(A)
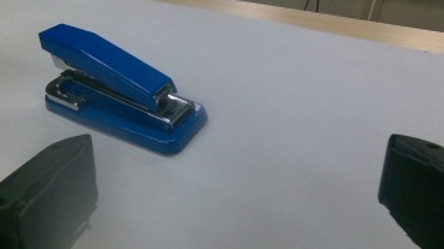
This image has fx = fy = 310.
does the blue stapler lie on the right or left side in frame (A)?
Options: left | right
left
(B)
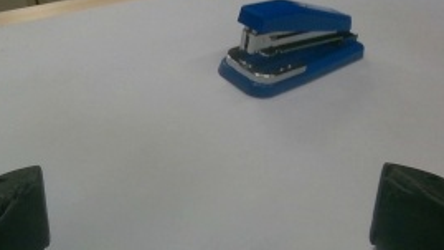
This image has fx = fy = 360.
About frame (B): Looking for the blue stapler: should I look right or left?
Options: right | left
right
